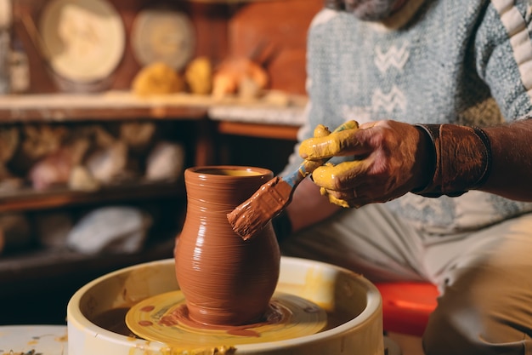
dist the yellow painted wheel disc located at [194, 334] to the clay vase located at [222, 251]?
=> 11.4 centimetres
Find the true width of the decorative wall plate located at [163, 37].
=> 23.6 centimetres
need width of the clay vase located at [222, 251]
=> 13.8 centimetres
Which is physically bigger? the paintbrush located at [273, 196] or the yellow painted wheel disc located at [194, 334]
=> The yellow painted wheel disc
